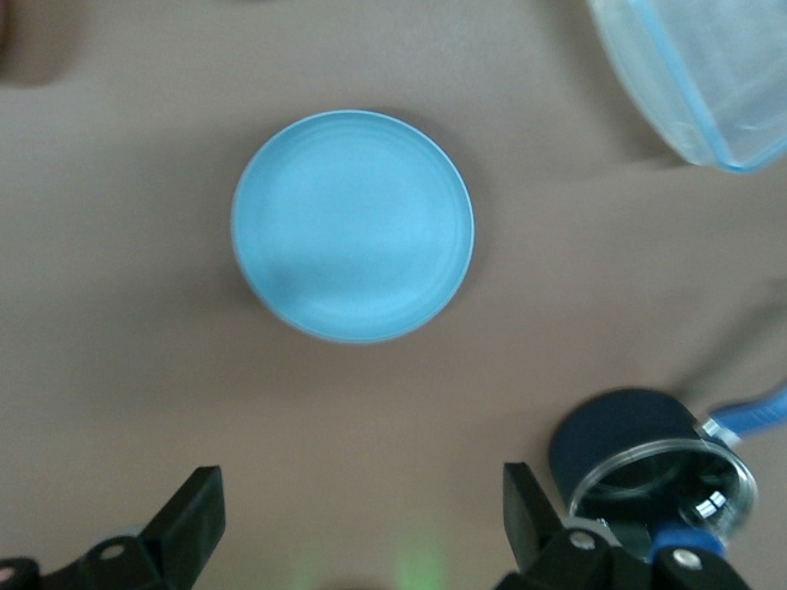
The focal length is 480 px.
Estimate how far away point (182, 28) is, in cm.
35.8
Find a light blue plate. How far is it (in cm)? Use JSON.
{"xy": [353, 214], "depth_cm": 41.6}
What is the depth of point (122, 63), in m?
0.367
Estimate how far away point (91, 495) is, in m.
0.537
